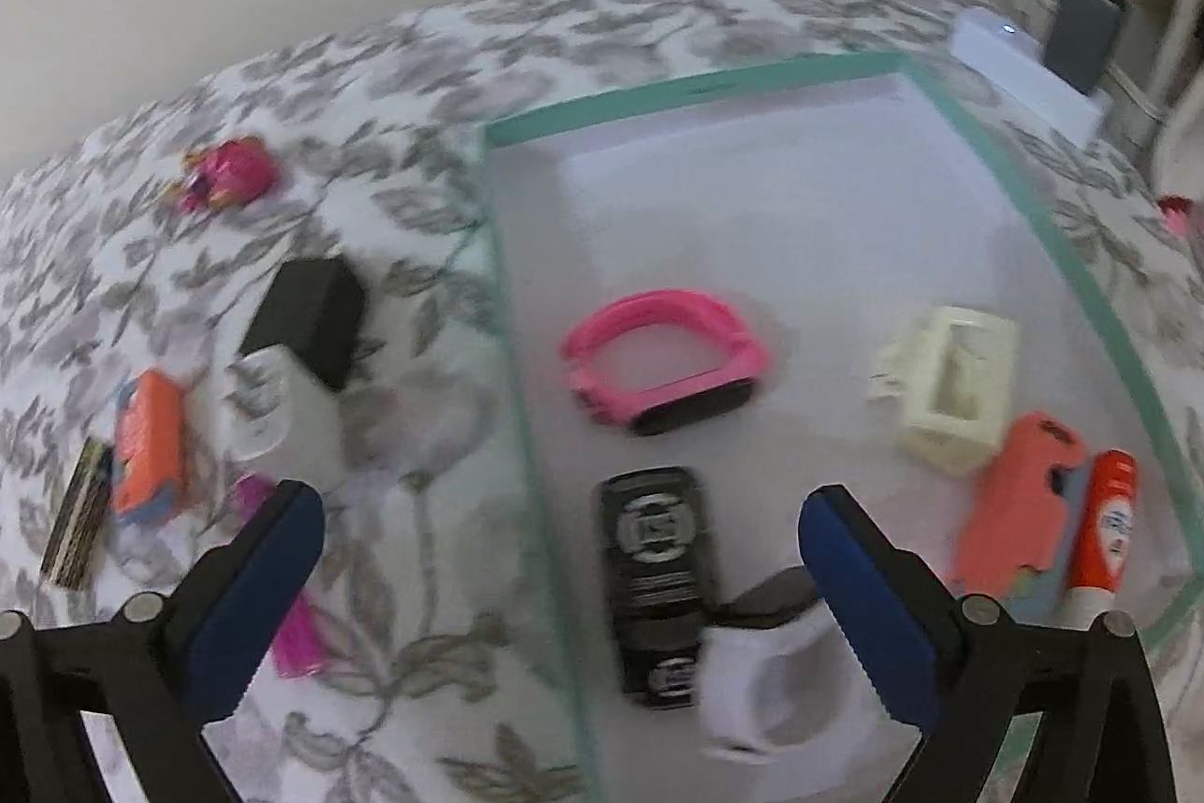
To move the white charger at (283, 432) onto the spot of the pink watch by the shortest path, which way does it go in the image, left or right?
A: left
B: right
B: right
To make the pink watch bump the white charger by a sideways shove, should the shove go rightward or leftward, as the camera sees it?
A: rightward
B: leftward
B: leftward
